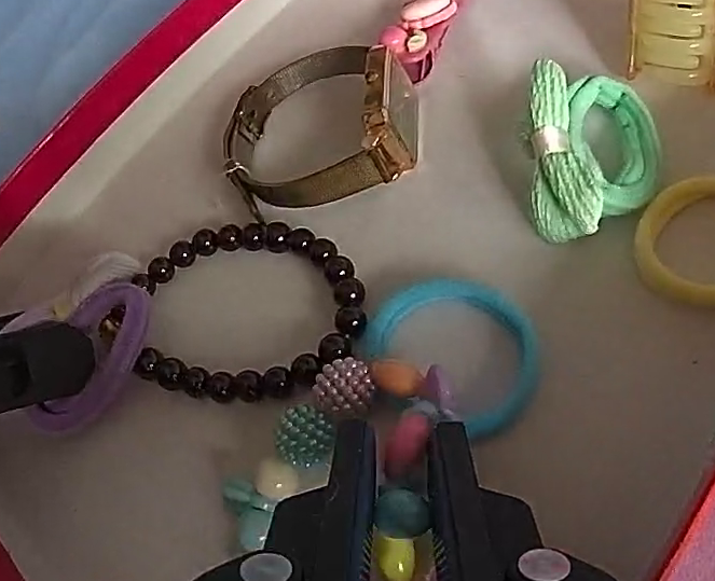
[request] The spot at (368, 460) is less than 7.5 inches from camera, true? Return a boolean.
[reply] True
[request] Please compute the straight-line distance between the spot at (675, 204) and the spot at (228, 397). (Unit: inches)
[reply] Around 4.6 inches.
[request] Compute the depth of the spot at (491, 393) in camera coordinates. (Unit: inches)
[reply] Approximately 5.4 inches.
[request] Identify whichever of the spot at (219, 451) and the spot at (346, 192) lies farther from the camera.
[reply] That's the spot at (346, 192).
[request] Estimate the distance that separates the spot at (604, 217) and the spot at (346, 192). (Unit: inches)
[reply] 2.7 inches
